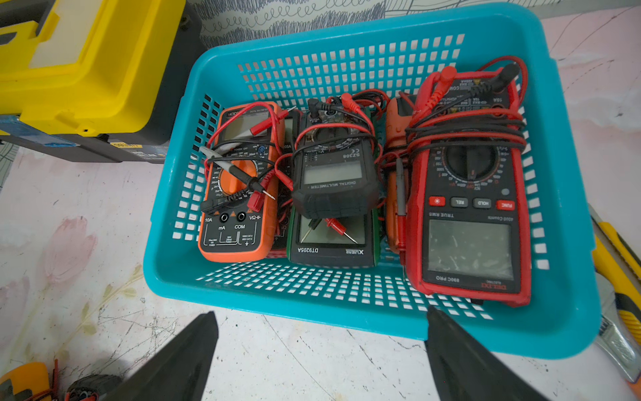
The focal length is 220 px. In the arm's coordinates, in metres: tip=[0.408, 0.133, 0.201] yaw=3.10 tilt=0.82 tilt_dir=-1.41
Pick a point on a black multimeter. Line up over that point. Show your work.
Black multimeter: at (335, 169)
Where the gripper would land: (340, 306)
Gap right in the image ≈ 0.001 m
Gap up in the image ≈ 0.094 m
Image right, in the arm's axes = (cos(yaw), sin(yaw)) = (cos(3.10), sin(3.10)) = (-0.999, 0.042)
Image up, in the arm's axes = (-sin(yaw), cos(yaw)) = (-0.042, -0.999)
Move = gap right × image right + gap up × image up = 0.001 × (-0.999, 0.042) + 0.094 × (-0.042, -0.999) = (-0.005, -0.094) m
Target = tip + move = (0.408, 0.133) + (-0.005, -0.094) = (0.403, 0.039) m
Distance to move = √((-0.005)² + (-0.094)²) = 0.094 m
Lined up before moving (within 0.02 m)? 0.094 ≥ 0.02, so no
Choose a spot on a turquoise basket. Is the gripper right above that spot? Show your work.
Turquoise basket: at (386, 54)
Where the gripper would land: (340, 306)
Gap right in the image ≈ 0.054 m
Gap up in the image ≈ 0.231 m
Image right, in the arm's axes = (cos(yaw), sin(yaw)) = (cos(3.10), sin(3.10)) = (-0.999, 0.042)
Image up, in the arm's axes = (-sin(yaw), cos(yaw)) = (-0.042, -0.999)
Move = gap right × image right + gap up × image up = 0.054 × (-0.999, 0.042) + 0.231 × (-0.042, -0.999) = (-0.064, -0.229) m
Target = tip + move = (0.408, 0.133) + (-0.064, -0.229) = (0.344, -0.096) m
Distance to move = √((-0.064)² + (-0.229)²) = 0.238 m
Lined up (within 0.02 m)? 0.238 ≥ 0.02, so no
